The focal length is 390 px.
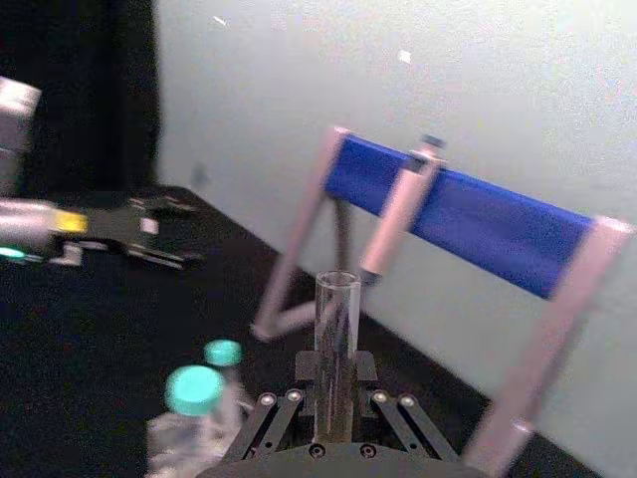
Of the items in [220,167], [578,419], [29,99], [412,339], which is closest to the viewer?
[29,99]

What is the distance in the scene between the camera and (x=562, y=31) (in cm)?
36.2

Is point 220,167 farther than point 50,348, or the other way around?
point 220,167

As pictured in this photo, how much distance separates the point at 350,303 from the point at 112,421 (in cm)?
34.2

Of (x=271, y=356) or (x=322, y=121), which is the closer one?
(x=271, y=356)

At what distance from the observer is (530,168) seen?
40.6 cm

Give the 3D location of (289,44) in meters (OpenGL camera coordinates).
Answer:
(-0.043, 0.309, -0.619)

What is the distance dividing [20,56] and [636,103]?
1017 mm

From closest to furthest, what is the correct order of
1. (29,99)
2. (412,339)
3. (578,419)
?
1. (29,99)
2. (578,419)
3. (412,339)

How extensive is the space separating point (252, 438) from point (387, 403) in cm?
4.6

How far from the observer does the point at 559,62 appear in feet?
1.208

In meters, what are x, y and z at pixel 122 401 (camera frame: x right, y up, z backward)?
(-0.193, -0.163, -0.389)

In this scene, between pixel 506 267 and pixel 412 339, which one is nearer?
pixel 506 267

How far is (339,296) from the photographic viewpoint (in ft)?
0.455

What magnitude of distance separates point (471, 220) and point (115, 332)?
42.4 centimetres

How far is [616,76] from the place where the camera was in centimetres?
34.1

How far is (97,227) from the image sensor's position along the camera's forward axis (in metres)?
0.413

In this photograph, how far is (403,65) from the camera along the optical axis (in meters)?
0.485

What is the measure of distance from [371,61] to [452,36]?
114mm

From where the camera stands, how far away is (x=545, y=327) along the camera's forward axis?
294 millimetres

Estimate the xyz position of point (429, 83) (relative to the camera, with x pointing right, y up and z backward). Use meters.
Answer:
(0.135, 0.187, -0.466)

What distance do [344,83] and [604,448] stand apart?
1.748ft

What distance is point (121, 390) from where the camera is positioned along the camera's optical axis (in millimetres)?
401
